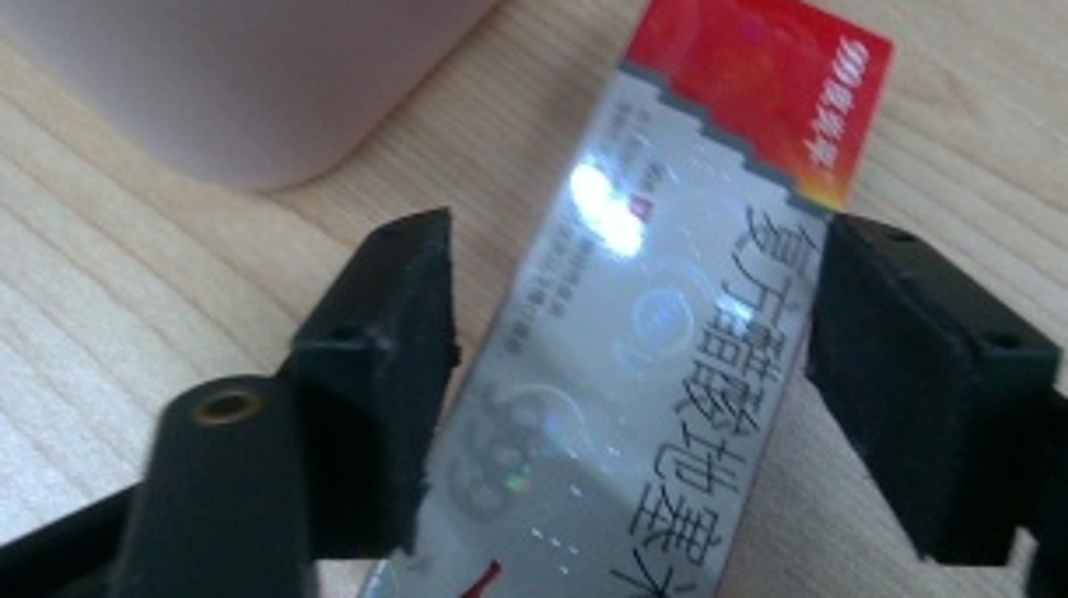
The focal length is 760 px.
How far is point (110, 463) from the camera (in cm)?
11.3
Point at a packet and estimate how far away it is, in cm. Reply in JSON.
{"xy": [600, 445], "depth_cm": 10.4}
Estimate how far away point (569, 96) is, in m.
0.141
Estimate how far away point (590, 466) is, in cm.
10.3
